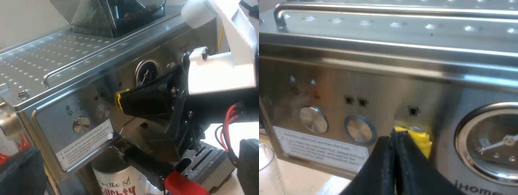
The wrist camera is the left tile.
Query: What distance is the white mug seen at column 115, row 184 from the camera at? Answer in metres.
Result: 0.363 metres
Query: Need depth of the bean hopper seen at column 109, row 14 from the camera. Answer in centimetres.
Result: 33.7 centimetres
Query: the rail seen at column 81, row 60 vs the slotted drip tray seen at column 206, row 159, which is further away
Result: the slotted drip tray
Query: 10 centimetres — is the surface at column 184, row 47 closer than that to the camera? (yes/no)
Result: no
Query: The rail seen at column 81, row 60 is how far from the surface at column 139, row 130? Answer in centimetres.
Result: 17.1 centimetres
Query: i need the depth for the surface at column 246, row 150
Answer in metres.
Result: 0.106 metres
